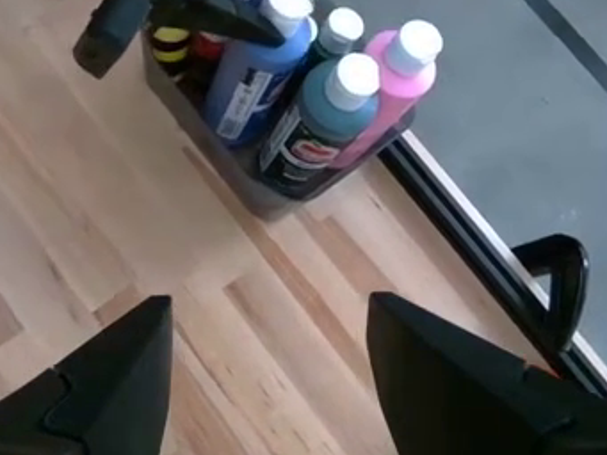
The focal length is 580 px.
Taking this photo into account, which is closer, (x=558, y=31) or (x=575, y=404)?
(x=575, y=404)

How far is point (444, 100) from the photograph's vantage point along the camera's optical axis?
164.8 cm

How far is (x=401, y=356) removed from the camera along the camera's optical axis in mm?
92

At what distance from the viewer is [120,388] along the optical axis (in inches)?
2.60

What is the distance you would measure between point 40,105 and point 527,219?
4.657ft

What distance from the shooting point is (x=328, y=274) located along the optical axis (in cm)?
48.1

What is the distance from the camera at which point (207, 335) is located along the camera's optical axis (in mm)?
438

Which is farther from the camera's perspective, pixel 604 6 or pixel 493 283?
pixel 604 6

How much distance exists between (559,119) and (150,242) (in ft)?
5.205

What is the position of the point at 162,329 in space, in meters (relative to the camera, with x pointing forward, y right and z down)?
(0.088, -0.022, 0.016)

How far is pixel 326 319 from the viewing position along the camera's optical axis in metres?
0.470

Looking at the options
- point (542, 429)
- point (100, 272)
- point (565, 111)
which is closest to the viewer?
point (542, 429)

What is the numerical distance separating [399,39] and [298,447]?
29.6cm

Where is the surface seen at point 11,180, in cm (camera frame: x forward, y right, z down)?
(42.2, -22.7, -3.7)

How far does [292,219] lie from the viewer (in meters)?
0.485

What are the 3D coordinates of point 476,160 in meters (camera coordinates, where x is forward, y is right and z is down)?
(1.622, 0.456, -0.180)

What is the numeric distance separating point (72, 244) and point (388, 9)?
147.2 centimetres

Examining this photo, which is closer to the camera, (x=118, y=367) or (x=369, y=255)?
(x=118, y=367)

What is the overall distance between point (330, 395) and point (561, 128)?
5.002ft

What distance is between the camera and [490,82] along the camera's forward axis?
67.48 inches

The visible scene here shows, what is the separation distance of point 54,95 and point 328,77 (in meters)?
0.243

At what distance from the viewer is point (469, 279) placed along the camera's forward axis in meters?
0.519

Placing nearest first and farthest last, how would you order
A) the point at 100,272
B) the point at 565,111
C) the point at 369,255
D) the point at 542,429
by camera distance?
1. the point at 542,429
2. the point at 100,272
3. the point at 369,255
4. the point at 565,111
